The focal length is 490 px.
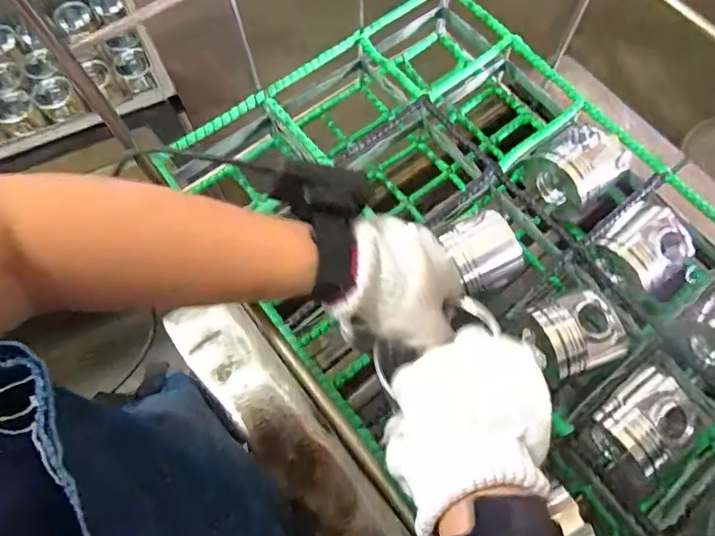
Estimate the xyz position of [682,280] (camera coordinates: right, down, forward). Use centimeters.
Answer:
(41.7, 1.6, 61.1)

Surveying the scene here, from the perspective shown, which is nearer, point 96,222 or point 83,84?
point 96,222

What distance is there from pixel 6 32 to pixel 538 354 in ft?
5.206

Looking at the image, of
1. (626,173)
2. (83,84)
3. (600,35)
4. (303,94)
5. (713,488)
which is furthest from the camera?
(600,35)

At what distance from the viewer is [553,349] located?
523mm

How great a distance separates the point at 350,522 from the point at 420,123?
493mm

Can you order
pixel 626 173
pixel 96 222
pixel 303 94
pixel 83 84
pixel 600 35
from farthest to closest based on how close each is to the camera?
pixel 600 35
pixel 303 94
pixel 626 173
pixel 83 84
pixel 96 222

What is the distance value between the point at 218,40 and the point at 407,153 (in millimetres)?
1339

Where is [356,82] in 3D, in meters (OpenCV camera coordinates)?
(-0.001, -0.279, 0.746)

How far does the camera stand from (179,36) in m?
1.737

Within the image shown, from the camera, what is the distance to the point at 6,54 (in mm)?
1331

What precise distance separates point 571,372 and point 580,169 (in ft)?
0.825

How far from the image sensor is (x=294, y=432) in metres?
0.555

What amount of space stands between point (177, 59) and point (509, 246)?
1.607 meters

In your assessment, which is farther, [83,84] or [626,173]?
[626,173]

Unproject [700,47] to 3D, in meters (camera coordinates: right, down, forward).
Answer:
(1.139, -0.731, 1.580)

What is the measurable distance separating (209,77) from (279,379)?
61.46 inches

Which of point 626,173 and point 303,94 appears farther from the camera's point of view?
point 303,94

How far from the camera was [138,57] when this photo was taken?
132.3 cm

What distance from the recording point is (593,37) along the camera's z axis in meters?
1.752

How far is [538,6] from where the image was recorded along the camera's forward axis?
2082 millimetres

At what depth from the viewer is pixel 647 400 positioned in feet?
1.609

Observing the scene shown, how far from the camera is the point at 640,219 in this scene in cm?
57.3
